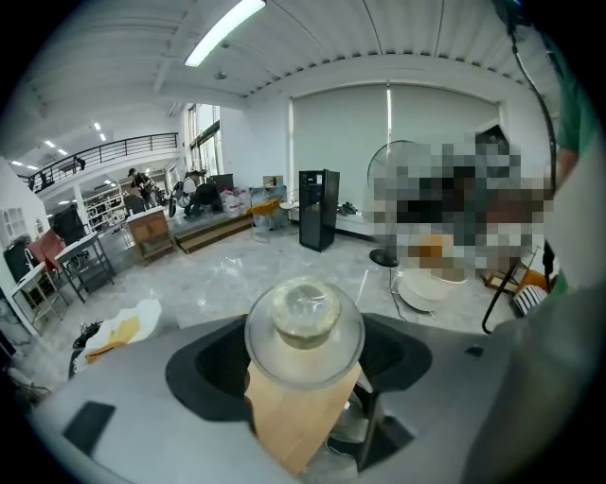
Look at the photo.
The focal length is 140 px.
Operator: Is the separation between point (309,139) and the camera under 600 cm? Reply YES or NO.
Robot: YES
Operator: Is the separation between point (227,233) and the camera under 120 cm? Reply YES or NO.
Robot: NO
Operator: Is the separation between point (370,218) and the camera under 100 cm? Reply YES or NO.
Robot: NO
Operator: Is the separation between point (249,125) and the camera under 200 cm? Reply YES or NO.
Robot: NO
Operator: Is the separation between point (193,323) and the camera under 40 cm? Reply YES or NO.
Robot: NO
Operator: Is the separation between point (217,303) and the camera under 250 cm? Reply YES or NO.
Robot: YES
